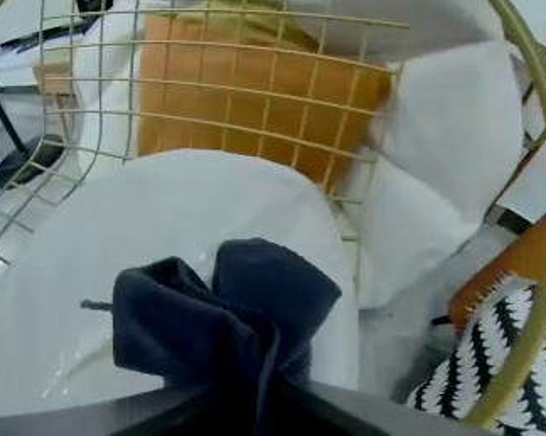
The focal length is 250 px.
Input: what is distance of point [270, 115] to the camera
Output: Close to 374 millimetres.
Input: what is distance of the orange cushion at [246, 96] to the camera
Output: Close to 357 millimetres.
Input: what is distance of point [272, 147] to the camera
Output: Close to 400 millimetres.
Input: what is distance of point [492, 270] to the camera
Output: Close to 431 millimetres.
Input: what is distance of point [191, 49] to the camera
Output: Close to 340 millimetres.
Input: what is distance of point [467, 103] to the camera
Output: Close to 300 millimetres.
